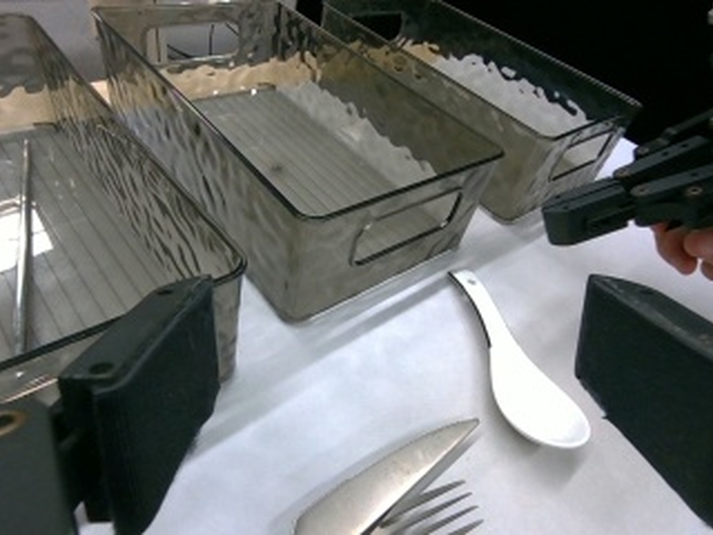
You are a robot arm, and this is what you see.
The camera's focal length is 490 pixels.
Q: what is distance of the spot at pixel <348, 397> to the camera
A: 24.1 cm
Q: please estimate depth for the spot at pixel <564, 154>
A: 35.6 cm
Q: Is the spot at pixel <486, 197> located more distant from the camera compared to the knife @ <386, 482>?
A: yes
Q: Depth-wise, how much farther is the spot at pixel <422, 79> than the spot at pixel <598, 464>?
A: 14.3 cm
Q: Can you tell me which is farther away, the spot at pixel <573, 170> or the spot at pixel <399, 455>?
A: the spot at pixel <573, 170>
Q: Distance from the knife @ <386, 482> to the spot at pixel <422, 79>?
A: 30.2 cm
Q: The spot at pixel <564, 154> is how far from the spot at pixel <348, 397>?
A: 24.5 cm
